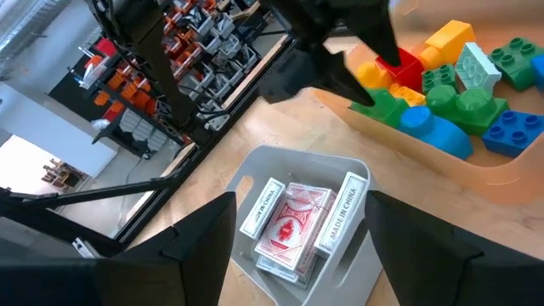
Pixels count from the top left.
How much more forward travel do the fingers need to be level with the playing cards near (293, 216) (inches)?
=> Approximately 6.4 in.
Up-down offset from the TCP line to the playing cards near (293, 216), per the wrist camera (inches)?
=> 4.4 in down.
